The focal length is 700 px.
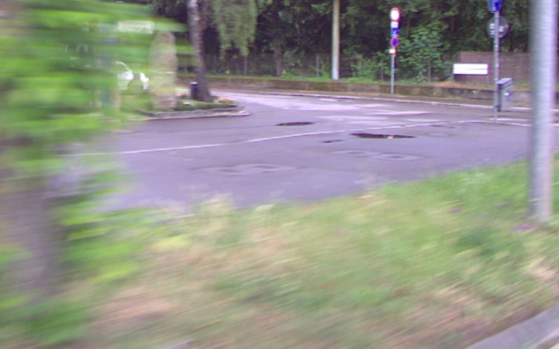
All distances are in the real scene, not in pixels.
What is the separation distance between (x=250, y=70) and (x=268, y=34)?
8.46ft

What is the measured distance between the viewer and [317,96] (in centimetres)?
3066

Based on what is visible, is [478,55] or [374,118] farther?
[478,55]

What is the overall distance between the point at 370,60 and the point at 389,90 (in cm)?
227

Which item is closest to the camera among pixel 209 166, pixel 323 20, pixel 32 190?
pixel 32 190

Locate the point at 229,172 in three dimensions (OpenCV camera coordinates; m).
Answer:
(-0.69, -0.02, 9.59)

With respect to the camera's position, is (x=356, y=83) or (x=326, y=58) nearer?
(x=356, y=83)

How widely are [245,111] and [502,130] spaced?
23.8 ft

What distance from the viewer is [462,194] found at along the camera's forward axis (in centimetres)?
777

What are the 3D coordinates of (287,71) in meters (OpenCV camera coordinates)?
(0.40, -5.14, 37.24)

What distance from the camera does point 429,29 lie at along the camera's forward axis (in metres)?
32.5

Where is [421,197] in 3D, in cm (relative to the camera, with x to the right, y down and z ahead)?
(131, 19, 729)

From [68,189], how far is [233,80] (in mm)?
31674

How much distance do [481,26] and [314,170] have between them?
2498cm

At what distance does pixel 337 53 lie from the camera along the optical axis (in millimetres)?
35241

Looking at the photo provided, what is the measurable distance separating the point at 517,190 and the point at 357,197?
5.69ft

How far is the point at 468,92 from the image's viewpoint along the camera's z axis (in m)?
31.7

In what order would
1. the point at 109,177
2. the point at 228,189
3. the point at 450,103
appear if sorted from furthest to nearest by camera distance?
the point at 450,103 → the point at 109,177 → the point at 228,189

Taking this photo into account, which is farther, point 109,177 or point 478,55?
point 478,55

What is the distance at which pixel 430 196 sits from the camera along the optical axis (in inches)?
287

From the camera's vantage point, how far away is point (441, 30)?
39.1 m

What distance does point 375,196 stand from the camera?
7175 mm

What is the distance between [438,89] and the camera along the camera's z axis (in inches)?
1262
